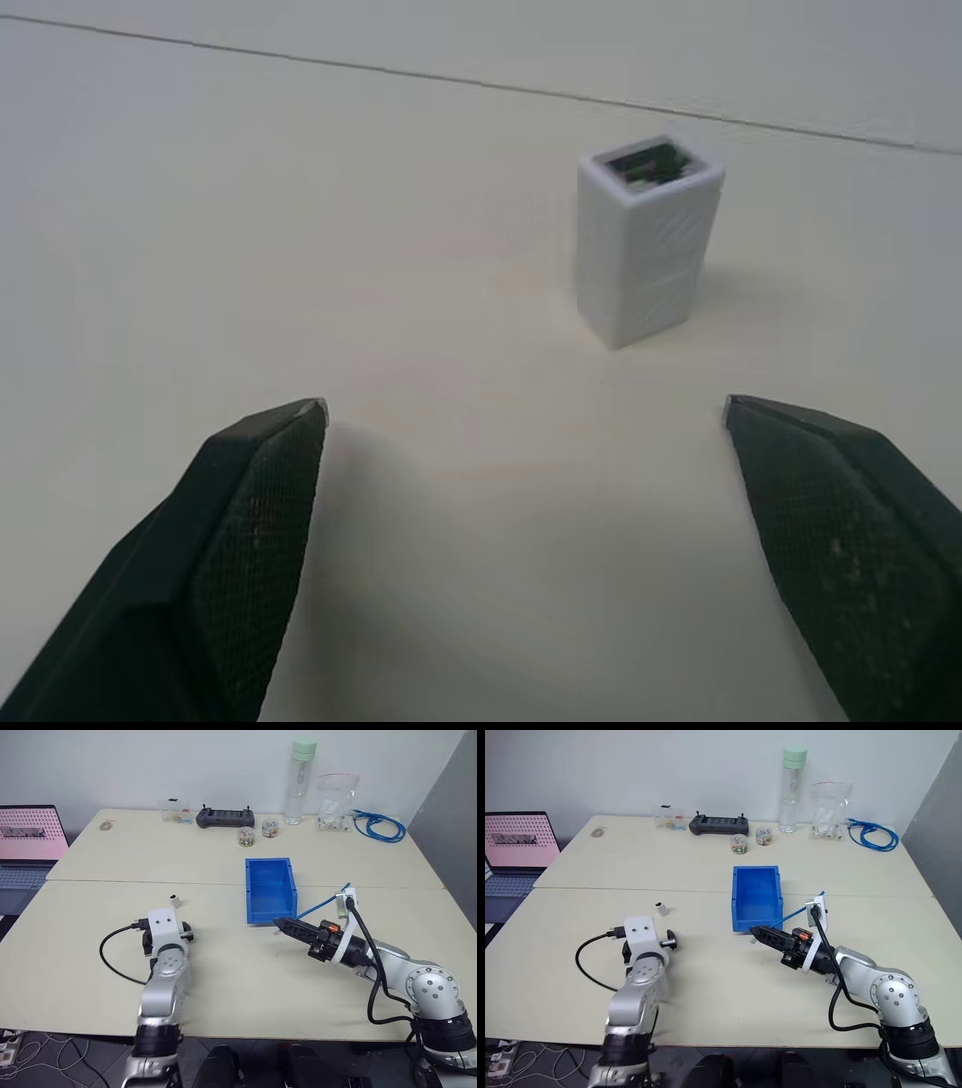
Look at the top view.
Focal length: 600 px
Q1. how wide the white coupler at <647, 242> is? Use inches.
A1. about 0.9 inches

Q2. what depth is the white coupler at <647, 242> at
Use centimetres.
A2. about 9.6 centimetres

